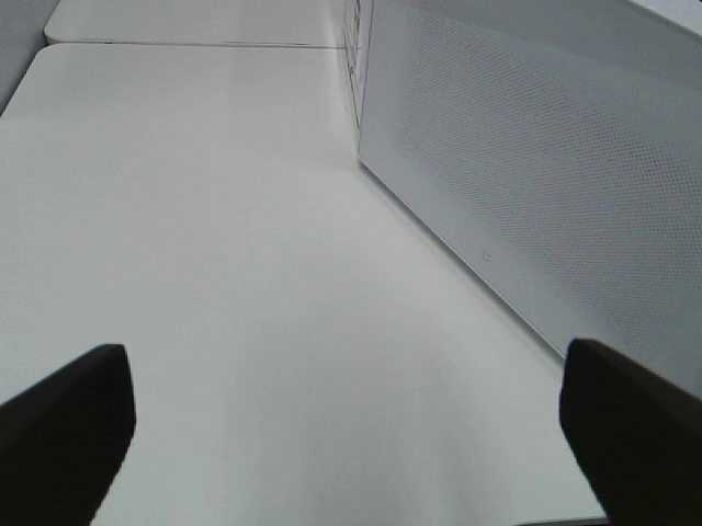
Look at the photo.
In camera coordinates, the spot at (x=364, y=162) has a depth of 21.1 in.
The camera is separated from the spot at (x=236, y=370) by 15.2 in.
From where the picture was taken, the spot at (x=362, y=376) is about 15.3 in away.
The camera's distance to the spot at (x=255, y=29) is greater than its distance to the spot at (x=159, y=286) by 11.3 in.
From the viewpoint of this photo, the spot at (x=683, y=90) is 10.1 in away.
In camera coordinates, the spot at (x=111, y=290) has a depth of 16.7 in.
